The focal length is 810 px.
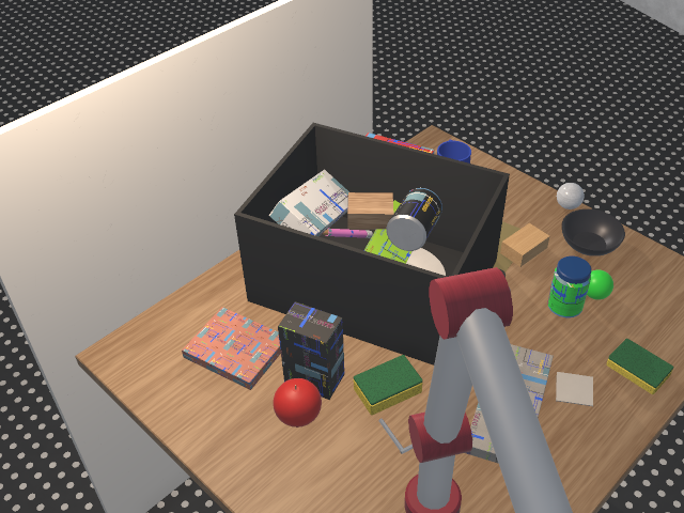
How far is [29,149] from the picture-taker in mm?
1435

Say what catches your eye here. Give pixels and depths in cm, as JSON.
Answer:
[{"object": "box", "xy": [312, 347], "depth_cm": 129.9}, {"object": "ball", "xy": [570, 196], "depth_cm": 168.1}, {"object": "bowl", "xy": [592, 232], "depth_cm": 165.9}]

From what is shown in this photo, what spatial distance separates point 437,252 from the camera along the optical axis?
1629 millimetres

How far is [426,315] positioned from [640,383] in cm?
39.0

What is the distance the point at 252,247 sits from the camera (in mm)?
1434

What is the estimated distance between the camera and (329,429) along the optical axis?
133.8 centimetres

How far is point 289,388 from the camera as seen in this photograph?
131.1cm

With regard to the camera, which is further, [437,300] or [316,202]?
[316,202]

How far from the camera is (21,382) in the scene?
2.609 metres

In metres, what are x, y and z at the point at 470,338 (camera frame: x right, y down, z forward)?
(0.130, 0.083, 0.813)

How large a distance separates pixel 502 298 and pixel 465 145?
969 millimetres

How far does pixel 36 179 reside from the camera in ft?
4.845

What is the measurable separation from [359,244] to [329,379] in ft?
1.270

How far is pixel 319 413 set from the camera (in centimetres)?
133.1

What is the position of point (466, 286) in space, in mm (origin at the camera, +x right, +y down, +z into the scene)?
(128, 31, 828)

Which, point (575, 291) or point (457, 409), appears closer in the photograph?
point (457, 409)

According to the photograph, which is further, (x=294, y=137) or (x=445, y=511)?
(x=294, y=137)

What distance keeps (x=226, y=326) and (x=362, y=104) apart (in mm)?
830
